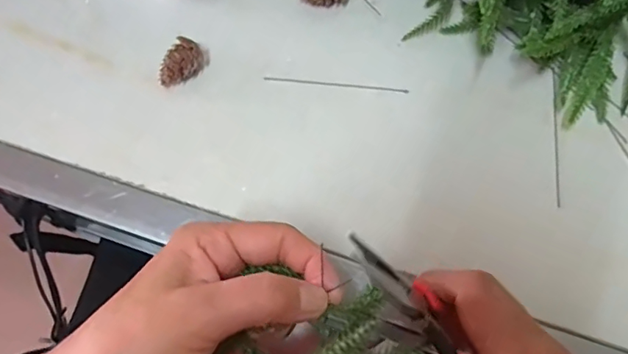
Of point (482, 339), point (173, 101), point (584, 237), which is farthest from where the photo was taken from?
point (173, 101)

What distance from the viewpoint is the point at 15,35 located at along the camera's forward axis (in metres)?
0.375

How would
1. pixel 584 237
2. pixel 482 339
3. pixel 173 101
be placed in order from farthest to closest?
pixel 173 101, pixel 584 237, pixel 482 339

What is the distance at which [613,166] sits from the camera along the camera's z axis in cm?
33.5

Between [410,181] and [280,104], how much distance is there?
10.3 centimetres

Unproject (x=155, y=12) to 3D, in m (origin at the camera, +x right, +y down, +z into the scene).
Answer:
(-0.116, -0.120, 0.376)

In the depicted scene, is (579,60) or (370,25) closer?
(579,60)

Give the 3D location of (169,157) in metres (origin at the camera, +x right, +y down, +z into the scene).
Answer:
(-0.098, -0.013, 0.350)

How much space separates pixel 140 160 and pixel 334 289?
0.186 metres

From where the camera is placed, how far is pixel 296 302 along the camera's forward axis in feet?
0.709

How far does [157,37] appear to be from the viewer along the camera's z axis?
373 mm

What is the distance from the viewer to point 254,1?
0.380 metres

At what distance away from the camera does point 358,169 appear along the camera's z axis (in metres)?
0.342

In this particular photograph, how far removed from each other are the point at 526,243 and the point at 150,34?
0.970ft

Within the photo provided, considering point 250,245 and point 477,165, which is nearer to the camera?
point 250,245

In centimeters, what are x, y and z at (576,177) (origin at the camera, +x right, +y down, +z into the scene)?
(17.1, 0.0, 33.4)

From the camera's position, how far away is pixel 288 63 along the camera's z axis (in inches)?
14.33

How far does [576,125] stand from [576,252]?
0.086 meters

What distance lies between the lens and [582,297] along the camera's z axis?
31.2cm

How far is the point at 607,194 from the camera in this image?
1.081 feet

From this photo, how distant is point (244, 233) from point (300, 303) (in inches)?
1.83

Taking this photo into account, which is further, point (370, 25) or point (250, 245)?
point (370, 25)

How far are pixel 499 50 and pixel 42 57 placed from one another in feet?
1.074
